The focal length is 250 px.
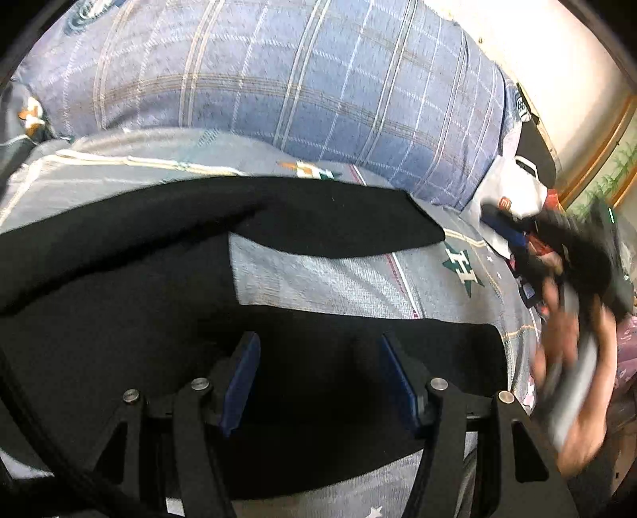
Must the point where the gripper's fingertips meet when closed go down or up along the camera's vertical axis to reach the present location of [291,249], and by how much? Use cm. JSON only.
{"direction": "up", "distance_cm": 5.4}

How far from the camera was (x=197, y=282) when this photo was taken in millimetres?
139

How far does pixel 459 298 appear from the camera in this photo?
0.868 ft

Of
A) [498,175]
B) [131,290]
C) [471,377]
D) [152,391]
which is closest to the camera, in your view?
[152,391]

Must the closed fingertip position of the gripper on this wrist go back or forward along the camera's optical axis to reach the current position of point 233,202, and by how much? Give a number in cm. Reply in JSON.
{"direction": "forward", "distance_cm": 3.4}

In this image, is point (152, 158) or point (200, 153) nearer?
point (152, 158)

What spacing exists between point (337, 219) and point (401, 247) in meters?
0.089

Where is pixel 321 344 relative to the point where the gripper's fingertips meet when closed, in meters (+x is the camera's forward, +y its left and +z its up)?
(0.020, -0.003, -0.010)

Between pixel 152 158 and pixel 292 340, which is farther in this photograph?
pixel 152 158

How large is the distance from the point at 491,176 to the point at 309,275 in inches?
22.56

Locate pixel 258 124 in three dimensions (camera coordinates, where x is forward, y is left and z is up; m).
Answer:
(0.317, 0.090, 0.227)

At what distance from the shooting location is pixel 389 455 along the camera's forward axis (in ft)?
0.421

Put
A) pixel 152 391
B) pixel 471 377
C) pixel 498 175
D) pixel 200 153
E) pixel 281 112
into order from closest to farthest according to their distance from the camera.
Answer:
pixel 152 391
pixel 471 377
pixel 200 153
pixel 281 112
pixel 498 175

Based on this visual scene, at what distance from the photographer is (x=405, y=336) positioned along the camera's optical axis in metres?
0.184

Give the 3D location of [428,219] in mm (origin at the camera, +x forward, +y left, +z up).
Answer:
(330, -165, 80)

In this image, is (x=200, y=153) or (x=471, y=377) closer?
(x=471, y=377)

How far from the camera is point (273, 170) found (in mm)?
277

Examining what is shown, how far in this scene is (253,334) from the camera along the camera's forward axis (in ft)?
0.359

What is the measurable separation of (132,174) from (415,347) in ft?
1.018

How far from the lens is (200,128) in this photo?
11.40 inches

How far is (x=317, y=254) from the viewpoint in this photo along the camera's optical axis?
20.6 centimetres

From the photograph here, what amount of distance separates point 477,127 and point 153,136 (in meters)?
0.629

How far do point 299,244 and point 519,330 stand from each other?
399 mm

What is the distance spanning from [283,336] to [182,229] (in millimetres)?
96

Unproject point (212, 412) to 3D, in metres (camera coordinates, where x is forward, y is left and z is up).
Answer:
(0.064, 0.033, -0.044)

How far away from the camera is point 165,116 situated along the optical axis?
253mm

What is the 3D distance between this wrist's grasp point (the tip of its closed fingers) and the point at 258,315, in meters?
0.039
